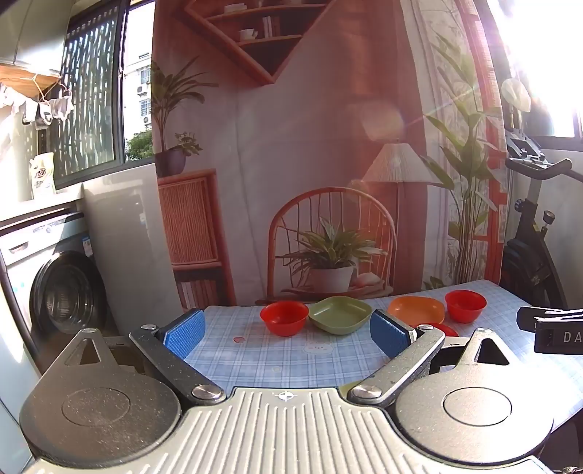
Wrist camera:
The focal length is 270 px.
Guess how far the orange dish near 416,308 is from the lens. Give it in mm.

about 654 mm

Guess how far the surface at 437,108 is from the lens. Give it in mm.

about 711 mm

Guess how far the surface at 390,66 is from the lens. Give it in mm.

about 681 mm

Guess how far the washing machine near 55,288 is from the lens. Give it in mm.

about 962 mm

